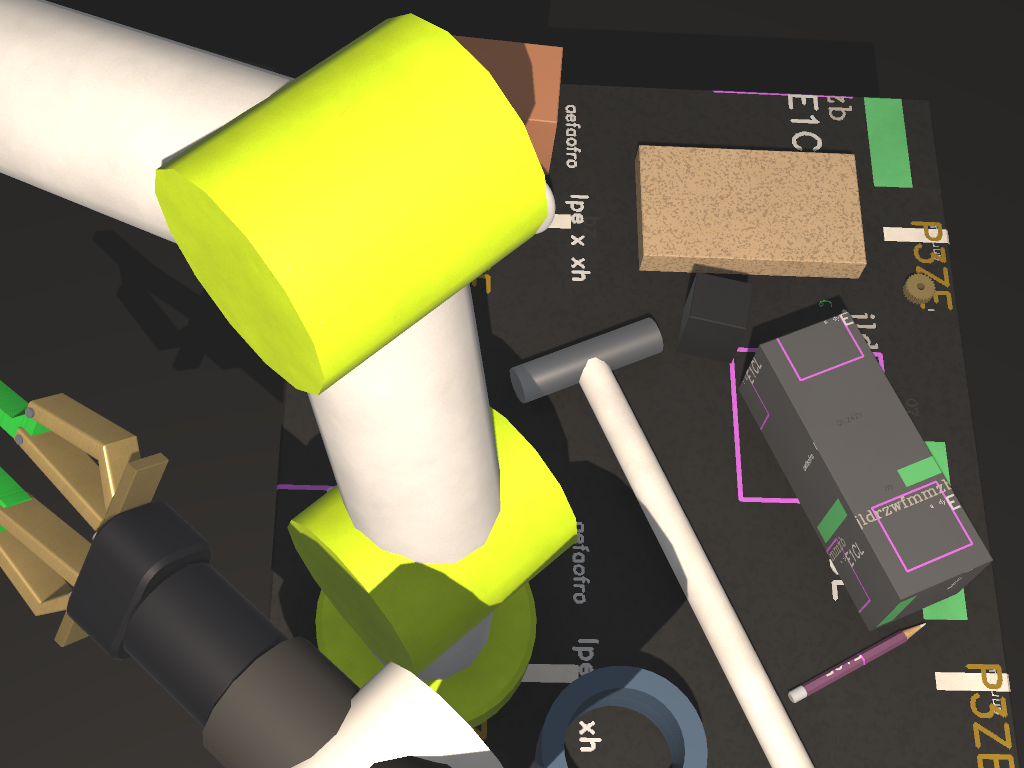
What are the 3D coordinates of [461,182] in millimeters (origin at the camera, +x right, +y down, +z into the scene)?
(-20, -78, 607)

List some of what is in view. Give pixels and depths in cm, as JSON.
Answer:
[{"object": "hammer", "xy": [667, 518], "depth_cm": 106.7}, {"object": "gear", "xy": [922, 285], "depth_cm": 118.3}]

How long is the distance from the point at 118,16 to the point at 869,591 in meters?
1.50

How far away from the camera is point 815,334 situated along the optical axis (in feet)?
3.55

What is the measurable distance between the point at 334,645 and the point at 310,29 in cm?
134.2

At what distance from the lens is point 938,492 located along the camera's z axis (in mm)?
1036

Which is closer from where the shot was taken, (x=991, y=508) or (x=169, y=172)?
(x=169, y=172)

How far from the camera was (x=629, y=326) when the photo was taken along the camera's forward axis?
1131 millimetres

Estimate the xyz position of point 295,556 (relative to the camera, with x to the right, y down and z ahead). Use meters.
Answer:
(-0.147, 0.117, 1.062)

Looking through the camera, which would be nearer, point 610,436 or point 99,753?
point 610,436

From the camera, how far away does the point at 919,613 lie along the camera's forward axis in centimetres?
107.7

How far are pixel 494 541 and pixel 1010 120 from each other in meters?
1.59

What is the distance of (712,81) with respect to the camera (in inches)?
85.51

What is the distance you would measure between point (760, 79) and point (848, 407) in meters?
1.21

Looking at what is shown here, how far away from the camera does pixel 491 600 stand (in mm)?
843

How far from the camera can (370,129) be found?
1.958 feet

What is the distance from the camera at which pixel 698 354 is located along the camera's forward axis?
45.13 inches

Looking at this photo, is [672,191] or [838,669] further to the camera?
[672,191]
